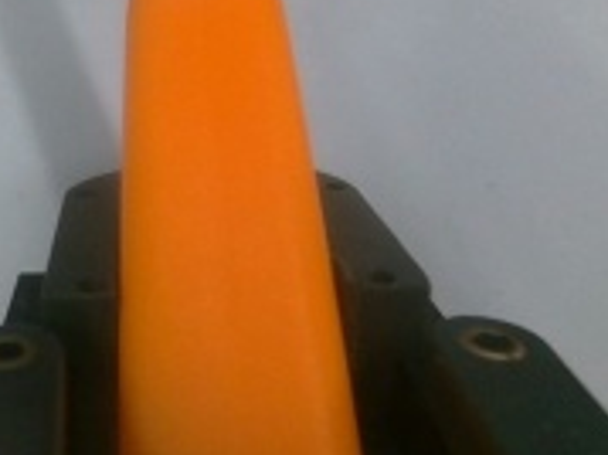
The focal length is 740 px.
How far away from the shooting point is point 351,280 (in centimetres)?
8.4

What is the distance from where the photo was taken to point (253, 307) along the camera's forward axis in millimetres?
77

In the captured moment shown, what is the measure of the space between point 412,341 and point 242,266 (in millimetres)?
19

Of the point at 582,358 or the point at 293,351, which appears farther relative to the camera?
the point at 582,358

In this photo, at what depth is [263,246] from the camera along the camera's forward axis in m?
0.080

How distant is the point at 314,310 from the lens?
7.8 cm

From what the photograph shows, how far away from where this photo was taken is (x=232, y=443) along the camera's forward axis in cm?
6.9

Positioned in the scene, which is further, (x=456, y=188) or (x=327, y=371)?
(x=456, y=188)

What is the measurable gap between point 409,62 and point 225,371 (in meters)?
0.134

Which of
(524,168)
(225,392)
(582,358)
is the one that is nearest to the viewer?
(225,392)

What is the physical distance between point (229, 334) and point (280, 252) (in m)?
0.011

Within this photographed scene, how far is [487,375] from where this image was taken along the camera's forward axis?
0.237ft

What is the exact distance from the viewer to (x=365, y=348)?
3.27 inches

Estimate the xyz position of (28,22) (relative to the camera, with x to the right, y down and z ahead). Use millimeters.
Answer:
(-70, -53, 176)

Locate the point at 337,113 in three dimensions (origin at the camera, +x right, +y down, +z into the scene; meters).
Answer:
(0.007, -0.027, 0.178)

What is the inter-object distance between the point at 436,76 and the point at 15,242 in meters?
0.109

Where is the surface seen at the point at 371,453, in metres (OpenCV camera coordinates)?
(0.007, 0.024, 0.084)

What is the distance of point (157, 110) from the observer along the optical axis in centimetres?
8.7

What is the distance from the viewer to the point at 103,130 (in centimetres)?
16.3

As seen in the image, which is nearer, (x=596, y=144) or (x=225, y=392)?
(x=225, y=392)

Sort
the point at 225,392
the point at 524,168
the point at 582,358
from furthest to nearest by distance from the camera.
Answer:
the point at 524,168
the point at 582,358
the point at 225,392
